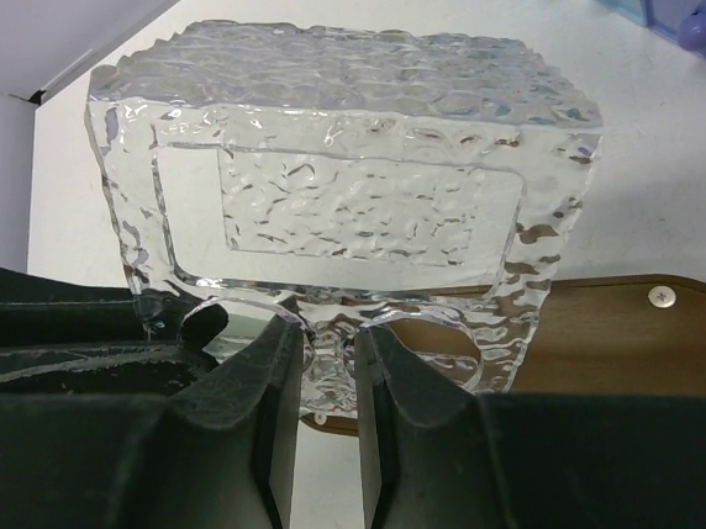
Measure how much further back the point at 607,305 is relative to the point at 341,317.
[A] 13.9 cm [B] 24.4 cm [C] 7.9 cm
[A] 13.9 cm
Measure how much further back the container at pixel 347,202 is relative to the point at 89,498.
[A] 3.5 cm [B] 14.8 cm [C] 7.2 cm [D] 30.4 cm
[C] 7.2 cm
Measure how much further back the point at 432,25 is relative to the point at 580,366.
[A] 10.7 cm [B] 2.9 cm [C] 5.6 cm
[A] 10.7 cm
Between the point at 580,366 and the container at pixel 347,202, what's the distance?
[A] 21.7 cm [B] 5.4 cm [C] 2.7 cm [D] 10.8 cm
[A] 21.7 cm
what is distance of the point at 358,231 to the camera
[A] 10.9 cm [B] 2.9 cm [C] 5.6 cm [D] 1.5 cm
[A] 10.9 cm
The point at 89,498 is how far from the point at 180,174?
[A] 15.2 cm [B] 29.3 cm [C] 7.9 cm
[C] 7.9 cm
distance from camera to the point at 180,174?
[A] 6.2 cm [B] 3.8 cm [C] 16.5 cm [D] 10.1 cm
[D] 10.1 cm
